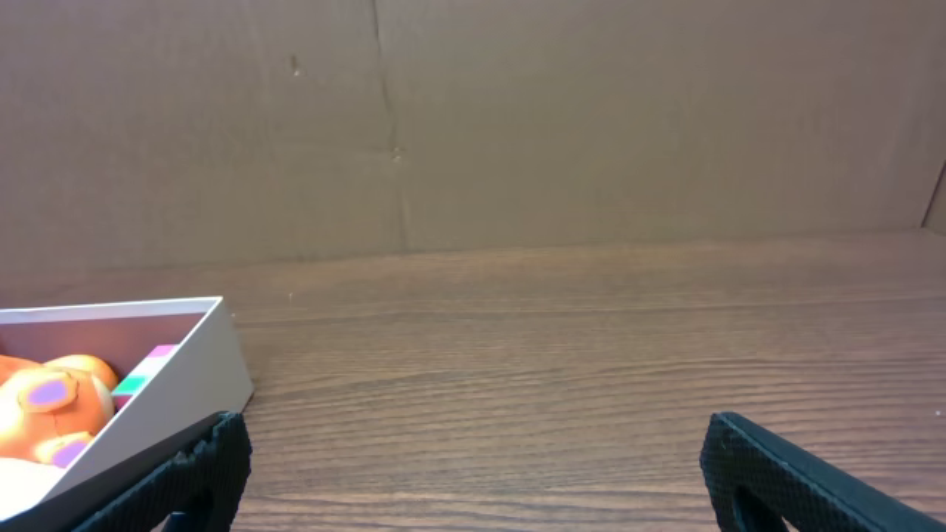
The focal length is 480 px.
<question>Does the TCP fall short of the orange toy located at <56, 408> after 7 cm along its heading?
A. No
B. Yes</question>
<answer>B. Yes</answer>
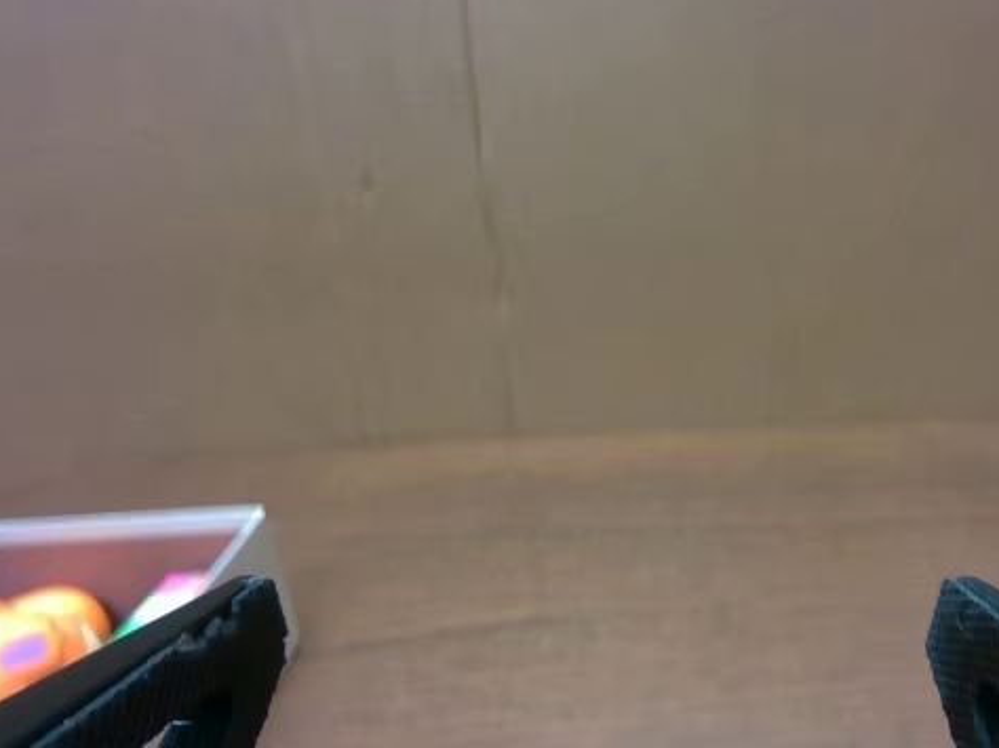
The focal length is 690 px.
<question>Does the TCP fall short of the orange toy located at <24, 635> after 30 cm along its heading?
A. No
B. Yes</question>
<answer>A. No</answer>
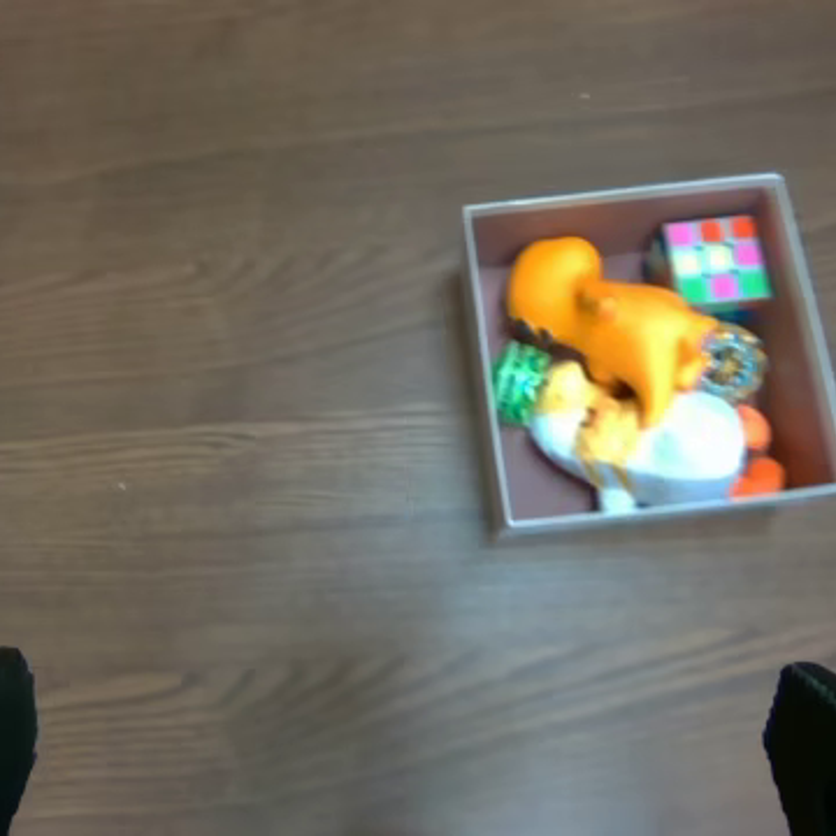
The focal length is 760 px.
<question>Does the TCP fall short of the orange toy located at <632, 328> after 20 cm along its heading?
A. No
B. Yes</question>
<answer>B. Yes</answer>
